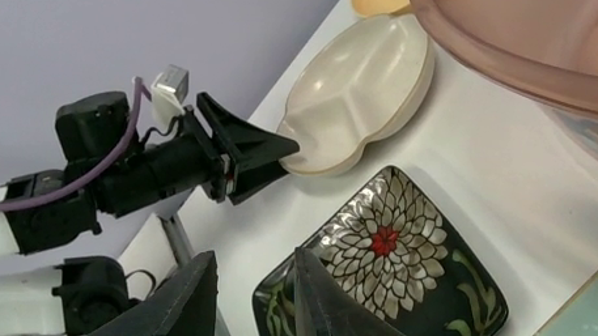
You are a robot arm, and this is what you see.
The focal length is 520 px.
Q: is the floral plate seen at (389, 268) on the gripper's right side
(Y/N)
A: Y
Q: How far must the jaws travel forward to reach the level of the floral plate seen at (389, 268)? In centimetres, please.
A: The floral plate seen at (389, 268): 14.2 centimetres.
